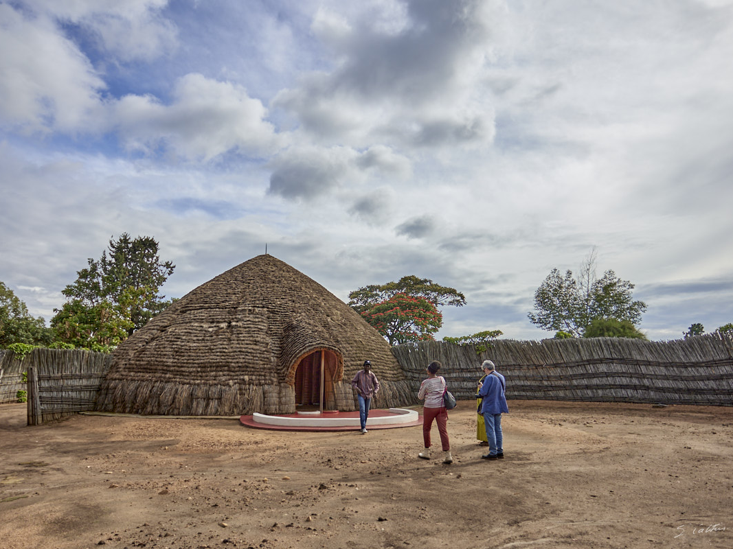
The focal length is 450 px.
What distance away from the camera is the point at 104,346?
21592 millimetres

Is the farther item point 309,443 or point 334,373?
point 334,373

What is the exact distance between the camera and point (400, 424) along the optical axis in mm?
10510

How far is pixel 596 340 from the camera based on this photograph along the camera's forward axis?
48.8 feet

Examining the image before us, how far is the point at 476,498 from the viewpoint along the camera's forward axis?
4806 mm

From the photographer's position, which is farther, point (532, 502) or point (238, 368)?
point (238, 368)

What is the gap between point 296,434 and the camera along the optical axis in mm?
9800

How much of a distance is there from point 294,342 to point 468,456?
757cm

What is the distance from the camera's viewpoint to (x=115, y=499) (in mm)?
4856

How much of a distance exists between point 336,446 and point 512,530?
4.65m

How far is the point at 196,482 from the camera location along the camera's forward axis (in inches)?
220

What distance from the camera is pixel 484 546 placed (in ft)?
11.8

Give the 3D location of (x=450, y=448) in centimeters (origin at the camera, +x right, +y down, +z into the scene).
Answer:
(147, 303, 776)

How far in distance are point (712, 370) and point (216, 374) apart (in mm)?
14046

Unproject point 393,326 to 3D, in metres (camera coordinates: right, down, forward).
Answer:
(1.68, 3.27, 27.99)

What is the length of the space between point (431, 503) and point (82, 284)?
35.1 m

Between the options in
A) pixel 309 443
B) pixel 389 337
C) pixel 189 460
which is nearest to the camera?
pixel 189 460

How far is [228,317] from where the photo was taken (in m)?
14.7

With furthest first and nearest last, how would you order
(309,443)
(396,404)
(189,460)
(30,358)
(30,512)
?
(396,404)
(30,358)
(309,443)
(189,460)
(30,512)

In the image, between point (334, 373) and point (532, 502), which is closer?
point (532, 502)

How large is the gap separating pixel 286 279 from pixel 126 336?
1273 centimetres

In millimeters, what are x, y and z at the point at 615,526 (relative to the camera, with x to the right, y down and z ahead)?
(2210, 2235, 3953)

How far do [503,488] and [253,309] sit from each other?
1133 cm
